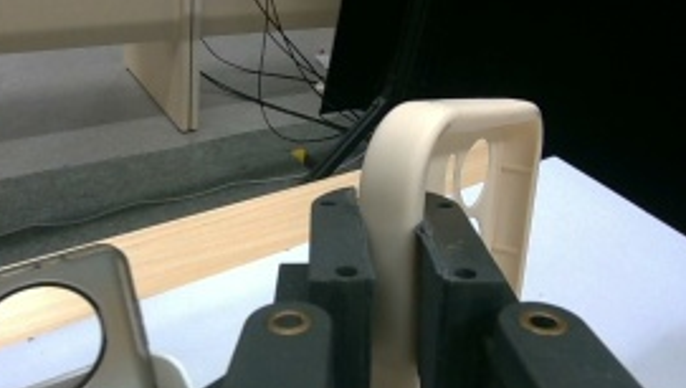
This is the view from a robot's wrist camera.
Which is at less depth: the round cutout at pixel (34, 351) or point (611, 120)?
It looks like the round cutout at pixel (34, 351) is nearer.

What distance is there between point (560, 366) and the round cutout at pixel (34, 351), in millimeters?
Close to 372mm.

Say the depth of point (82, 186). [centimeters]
Somewhere near 153.8cm.

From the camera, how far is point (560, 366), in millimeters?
I'd say 62mm.

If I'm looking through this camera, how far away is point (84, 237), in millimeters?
1378mm, roughly.

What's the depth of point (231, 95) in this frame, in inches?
Somewhere near 83.2in.

